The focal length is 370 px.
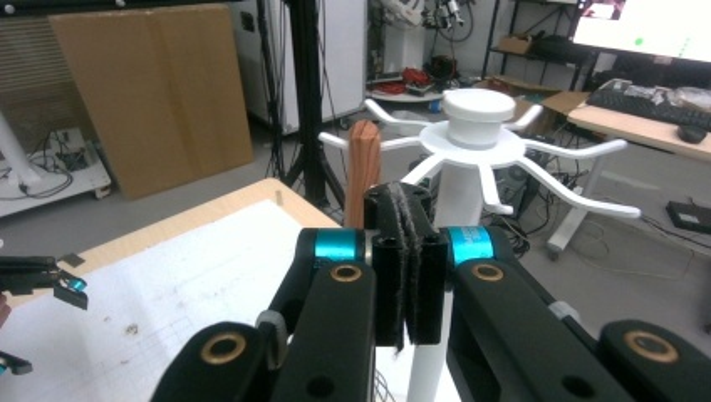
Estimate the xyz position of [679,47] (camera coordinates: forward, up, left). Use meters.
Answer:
(1.259, 0.530, -1.124)

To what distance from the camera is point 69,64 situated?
152.4 cm

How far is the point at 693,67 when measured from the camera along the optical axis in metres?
1.281

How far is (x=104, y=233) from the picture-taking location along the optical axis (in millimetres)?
1708

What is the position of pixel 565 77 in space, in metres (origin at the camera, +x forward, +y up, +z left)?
(2.765, 0.935, -1.603)

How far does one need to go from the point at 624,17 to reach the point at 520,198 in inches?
31.53

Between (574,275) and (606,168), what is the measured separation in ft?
3.529

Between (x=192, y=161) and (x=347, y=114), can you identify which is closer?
(x=192, y=161)

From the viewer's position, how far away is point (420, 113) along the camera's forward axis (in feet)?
9.560

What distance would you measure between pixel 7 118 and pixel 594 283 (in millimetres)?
3236

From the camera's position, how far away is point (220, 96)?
1992 mm

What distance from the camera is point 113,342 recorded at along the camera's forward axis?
0.532 m

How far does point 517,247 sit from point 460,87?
192.8 cm

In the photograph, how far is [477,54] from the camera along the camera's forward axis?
10.626 ft

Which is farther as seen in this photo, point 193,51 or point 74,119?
point 74,119

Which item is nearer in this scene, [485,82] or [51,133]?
[51,133]

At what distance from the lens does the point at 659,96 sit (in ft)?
4.516

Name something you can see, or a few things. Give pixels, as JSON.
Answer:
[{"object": "whisk", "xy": [381, 387]}]
